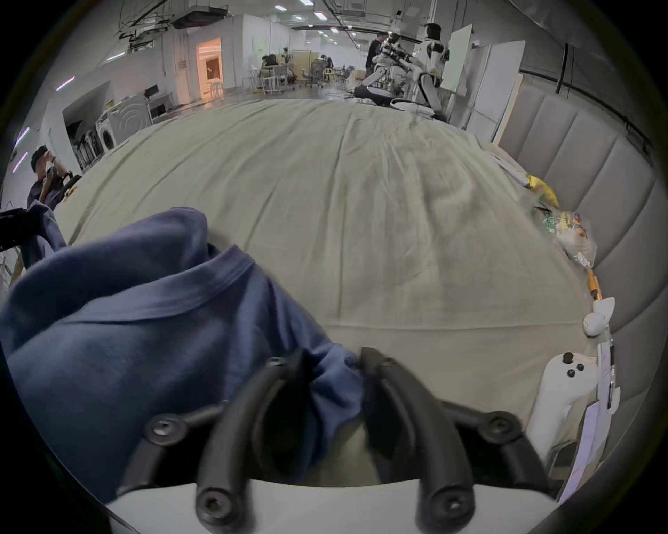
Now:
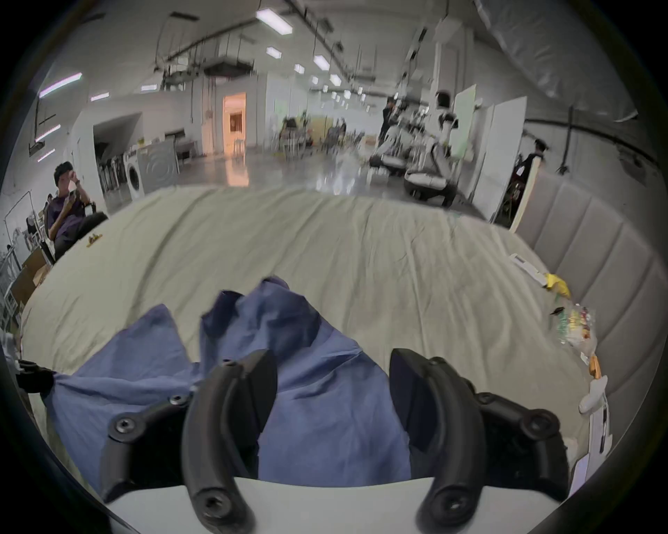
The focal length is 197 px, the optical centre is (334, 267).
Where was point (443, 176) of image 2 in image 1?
[431, 107]
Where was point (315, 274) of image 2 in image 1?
[234, 135]
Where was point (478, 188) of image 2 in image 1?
[470, 123]
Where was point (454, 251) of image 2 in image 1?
[401, 122]
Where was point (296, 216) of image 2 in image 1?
[238, 110]
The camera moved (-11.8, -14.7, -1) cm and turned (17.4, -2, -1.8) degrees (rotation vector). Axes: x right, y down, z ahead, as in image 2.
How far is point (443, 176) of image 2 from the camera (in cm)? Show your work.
Same point in image 1: (431, 107)
Lens distortion: too large to triangulate
Depth: about 199.5 cm
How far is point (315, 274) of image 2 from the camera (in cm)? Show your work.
Same point in image 1: (234, 135)
Lens distortion: too large to triangulate
Depth: about 31.7 cm
